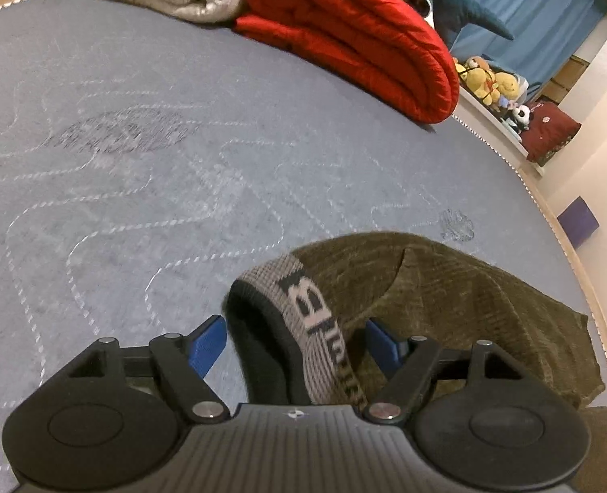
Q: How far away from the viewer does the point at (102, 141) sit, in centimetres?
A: 20.0
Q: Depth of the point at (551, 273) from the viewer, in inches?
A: 25.3
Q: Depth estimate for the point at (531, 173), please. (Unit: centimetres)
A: 140.6
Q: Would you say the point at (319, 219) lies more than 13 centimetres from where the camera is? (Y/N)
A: Y
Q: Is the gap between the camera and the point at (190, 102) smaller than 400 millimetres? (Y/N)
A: Y
